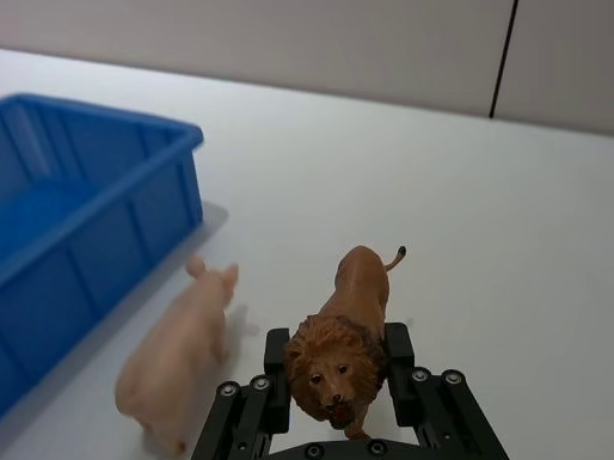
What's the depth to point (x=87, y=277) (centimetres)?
25.8

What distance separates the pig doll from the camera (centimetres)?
20.9

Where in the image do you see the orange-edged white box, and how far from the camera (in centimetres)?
No orange-edged white box in this image

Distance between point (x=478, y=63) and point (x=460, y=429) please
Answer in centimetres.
41.0

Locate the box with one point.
(x=77, y=128)

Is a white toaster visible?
No

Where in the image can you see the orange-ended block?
Not in frame

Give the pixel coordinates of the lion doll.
(x=356, y=282)

